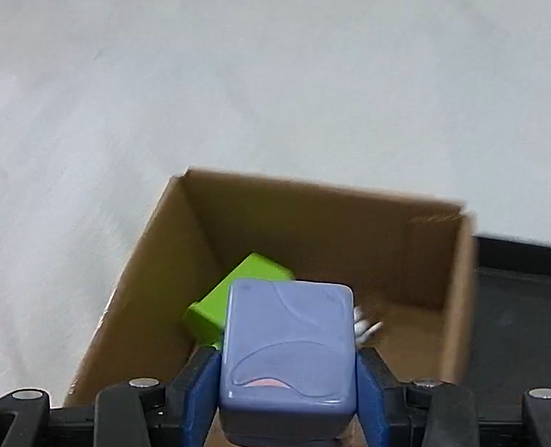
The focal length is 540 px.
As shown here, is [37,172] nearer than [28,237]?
No

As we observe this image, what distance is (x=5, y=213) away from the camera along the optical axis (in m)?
0.43

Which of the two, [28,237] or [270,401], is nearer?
[270,401]

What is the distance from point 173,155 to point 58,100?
0.18m

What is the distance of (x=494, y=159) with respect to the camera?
38.3cm

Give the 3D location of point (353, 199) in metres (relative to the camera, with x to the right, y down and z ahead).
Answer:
(0.037, -0.011, 0.251)

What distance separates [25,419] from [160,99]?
1.447 feet

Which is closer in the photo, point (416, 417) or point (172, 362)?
point (416, 417)

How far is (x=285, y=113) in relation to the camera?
44.8 centimetres

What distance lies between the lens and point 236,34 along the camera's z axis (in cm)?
53.2

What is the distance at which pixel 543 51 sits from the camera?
0.45m

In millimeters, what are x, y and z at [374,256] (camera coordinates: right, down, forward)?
(51, 17, 275)

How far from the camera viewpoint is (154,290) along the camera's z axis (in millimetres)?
266

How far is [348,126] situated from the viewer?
428 mm

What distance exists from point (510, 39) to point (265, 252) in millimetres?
346

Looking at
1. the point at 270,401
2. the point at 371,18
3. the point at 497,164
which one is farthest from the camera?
the point at 371,18

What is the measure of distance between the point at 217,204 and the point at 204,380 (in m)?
0.17

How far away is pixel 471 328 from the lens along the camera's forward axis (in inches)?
11.91

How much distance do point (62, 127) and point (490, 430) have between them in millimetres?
492

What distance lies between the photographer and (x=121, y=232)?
1.291 ft

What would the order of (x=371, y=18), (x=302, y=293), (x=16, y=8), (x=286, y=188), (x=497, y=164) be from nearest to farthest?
1. (x=302, y=293)
2. (x=286, y=188)
3. (x=497, y=164)
4. (x=371, y=18)
5. (x=16, y=8)

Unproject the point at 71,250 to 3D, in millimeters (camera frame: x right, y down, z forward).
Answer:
(-156, 20, 389)

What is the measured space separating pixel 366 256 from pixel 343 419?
162mm
